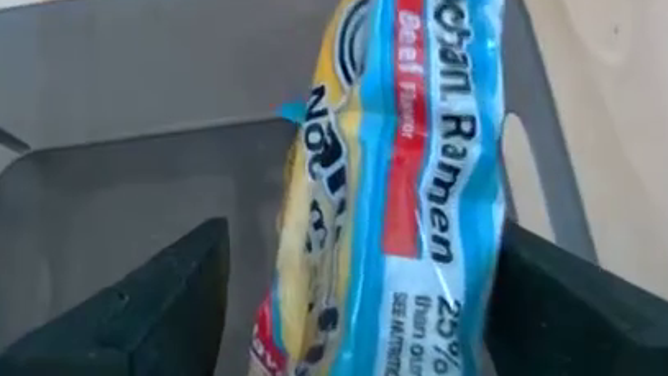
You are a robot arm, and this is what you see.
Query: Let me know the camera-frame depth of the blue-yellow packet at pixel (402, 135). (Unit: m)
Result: 0.081 metres or so.
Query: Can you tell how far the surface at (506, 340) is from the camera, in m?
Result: That's 0.095 metres.
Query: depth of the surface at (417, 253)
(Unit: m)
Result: The surface at (417, 253) sits about 0.078 metres away.
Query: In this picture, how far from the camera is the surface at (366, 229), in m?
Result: Looks like 0.078 metres.
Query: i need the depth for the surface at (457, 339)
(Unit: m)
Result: It's 0.077 metres away.
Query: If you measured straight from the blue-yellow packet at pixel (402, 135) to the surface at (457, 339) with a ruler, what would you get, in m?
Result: Around 0.030 metres, point to point.
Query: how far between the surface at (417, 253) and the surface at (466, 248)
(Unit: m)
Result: Just about 0.007 metres.
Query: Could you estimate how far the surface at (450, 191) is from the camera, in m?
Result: Estimated at 0.080 metres.
